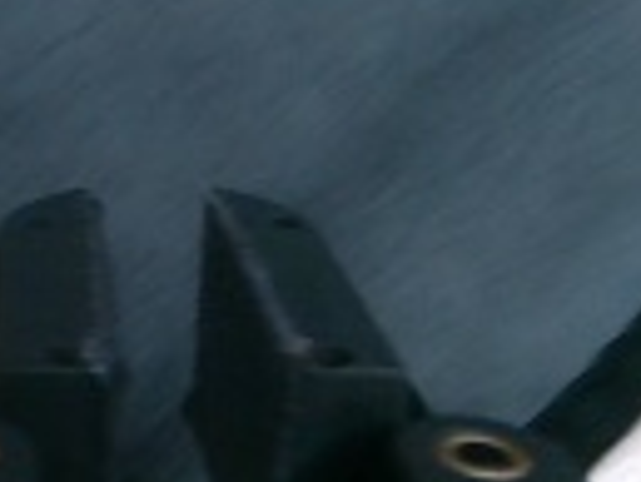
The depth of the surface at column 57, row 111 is 11.2cm.
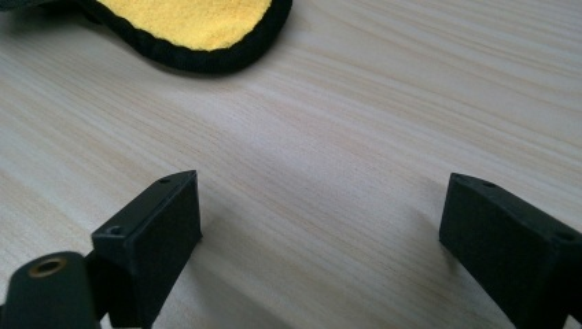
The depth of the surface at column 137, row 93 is 13.1cm.
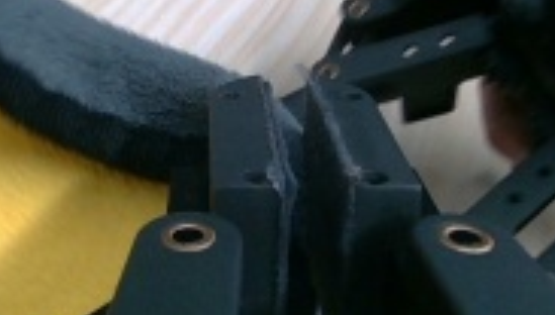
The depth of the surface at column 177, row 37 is 23.6cm.
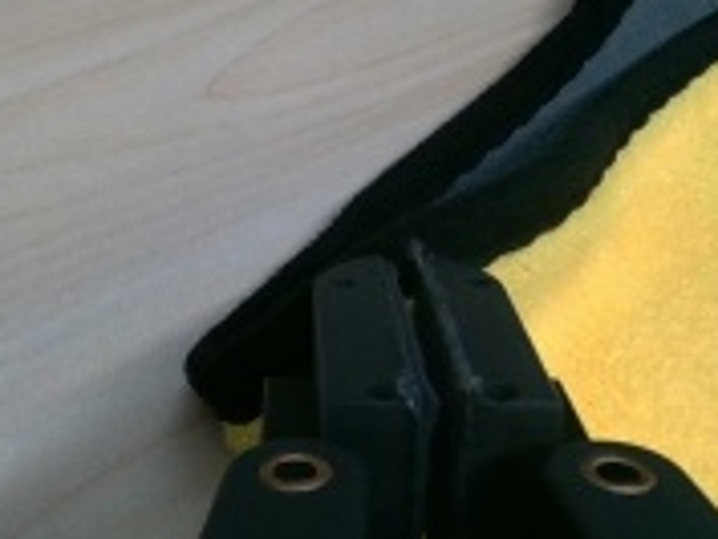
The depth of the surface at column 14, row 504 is 10.9cm.
